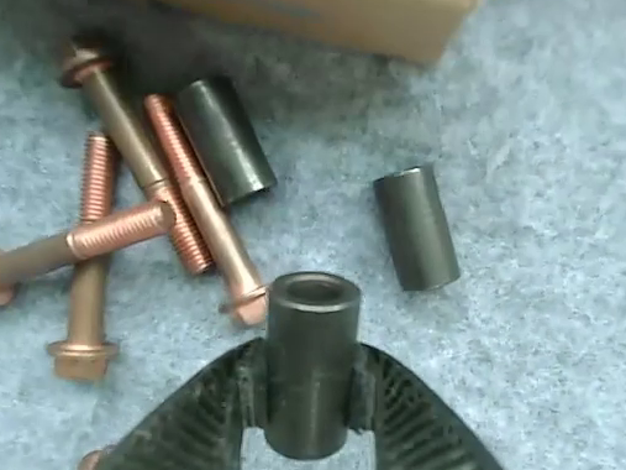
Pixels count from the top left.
Is the camera more than 46 millimetres away from the black sleeve at pixel column 314, row 358? Return a boolean.
True
which is deeper the point at column 429, row 444 or the point at column 141, row 318
point at column 141, row 318
I'd like to know the distance between the point at column 141, row 318 and the black sleeve at pixel column 314, row 358. [mm] Leave out the unit.
90
How far from the camera would you say the point at column 385, row 130 is, in mm? Leave out the unit.
165
Who's closer to the camera, the point at column 78, row 282 or the point at column 288, row 309?
point at column 288, row 309
From this vantage point, how far off is the point at column 267, row 358, in mm? Leave out the unit.
114
